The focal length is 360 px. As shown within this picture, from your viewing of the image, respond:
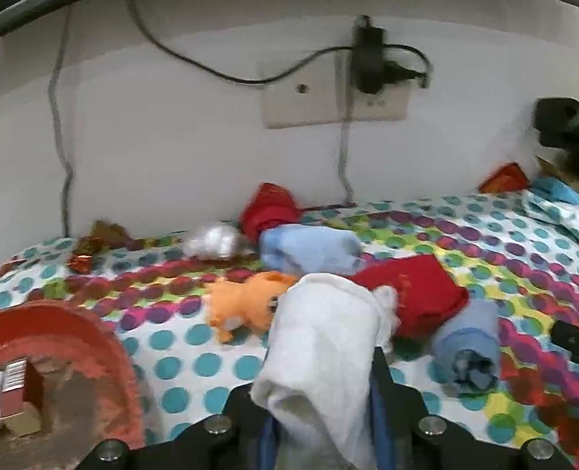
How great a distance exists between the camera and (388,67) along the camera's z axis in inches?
14.13

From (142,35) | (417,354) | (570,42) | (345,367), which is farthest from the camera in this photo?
(570,42)

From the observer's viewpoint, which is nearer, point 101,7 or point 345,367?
point 345,367

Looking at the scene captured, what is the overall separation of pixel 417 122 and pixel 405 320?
0.28 meters

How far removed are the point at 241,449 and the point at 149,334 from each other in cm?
26.6

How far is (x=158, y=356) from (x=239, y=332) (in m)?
0.07

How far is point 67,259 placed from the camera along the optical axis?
0.38 meters

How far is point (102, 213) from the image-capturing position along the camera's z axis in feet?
1.41

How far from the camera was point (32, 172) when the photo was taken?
14.96 inches

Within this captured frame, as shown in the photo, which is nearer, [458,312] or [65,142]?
[458,312]

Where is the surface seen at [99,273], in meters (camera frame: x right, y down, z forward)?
(-0.223, 0.041, 0.379)

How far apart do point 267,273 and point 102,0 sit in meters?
0.34

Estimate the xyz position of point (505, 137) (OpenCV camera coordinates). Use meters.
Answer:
(0.304, -0.146, 0.437)

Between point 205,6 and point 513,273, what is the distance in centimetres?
43.0

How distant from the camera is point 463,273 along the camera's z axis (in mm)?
336

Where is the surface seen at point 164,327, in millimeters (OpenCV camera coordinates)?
(-116, 83, 311)

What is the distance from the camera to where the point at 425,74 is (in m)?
0.36

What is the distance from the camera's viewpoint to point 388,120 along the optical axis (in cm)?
41.2

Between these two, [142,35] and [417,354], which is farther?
[142,35]

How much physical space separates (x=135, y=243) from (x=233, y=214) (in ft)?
0.44

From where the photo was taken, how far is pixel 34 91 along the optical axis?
1.076 feet

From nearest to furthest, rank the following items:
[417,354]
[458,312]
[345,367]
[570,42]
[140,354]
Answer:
[345,367]
[458,312]
[417,354]
[140,354]
[570,42]

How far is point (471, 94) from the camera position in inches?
15.76
